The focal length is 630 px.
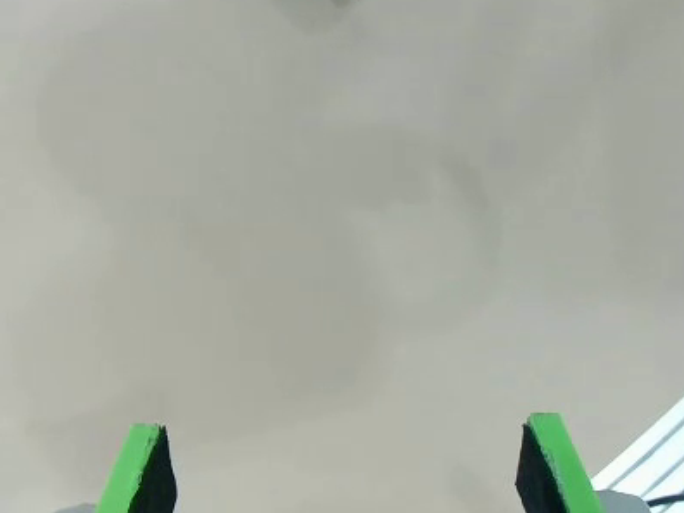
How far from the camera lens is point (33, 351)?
314 mm

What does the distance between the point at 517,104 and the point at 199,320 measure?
18.8cm

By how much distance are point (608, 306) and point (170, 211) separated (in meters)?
0.23

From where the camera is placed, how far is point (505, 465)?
0.31 meters

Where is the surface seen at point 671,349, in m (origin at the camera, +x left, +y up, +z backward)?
(-0.175, -0.049, -0.300)

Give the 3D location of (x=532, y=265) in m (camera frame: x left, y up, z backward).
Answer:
(-0.093, -0.004, -0.297)

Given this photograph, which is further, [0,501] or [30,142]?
[0,501]

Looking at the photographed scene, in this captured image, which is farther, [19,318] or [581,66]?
[19,318]

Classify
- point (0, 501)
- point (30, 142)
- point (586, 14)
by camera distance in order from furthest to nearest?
point (0, 501), point (30, 142), point (586, 14)

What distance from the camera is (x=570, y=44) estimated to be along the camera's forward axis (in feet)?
0.92

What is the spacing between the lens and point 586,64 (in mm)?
281

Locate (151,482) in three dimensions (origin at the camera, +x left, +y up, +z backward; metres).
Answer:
(0.039, -0.046, -0.118)

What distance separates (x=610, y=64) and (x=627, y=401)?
0.574ft

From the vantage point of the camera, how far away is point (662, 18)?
0.903 feet

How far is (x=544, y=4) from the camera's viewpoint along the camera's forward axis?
0.911ft

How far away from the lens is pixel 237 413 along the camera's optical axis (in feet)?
1.03

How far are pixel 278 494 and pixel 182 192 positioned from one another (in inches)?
6.56

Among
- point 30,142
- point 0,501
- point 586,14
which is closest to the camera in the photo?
point 586,14

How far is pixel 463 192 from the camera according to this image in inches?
11.54

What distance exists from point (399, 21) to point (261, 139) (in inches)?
3.41

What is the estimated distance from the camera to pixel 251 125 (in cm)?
29.3

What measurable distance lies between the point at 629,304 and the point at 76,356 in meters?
0.29

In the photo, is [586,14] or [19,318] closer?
[586,14]
